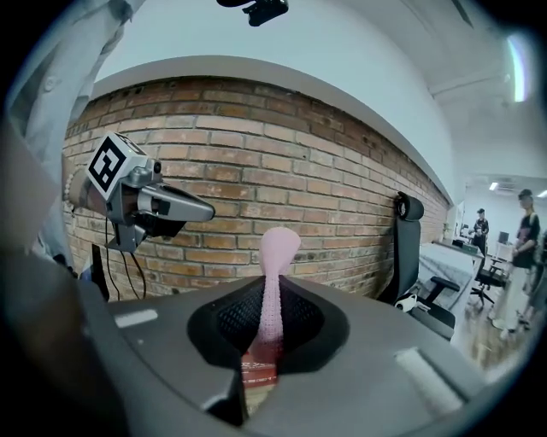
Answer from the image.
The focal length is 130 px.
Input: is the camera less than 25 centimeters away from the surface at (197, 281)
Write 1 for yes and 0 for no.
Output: 0
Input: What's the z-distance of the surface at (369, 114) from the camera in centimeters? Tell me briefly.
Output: The depth at the surface at (369, 114) is 40.1 centimeters.
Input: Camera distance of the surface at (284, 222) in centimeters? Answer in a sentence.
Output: In camera coordinates, the surface at (284, 222) has a depth of 48.4 centimeters.
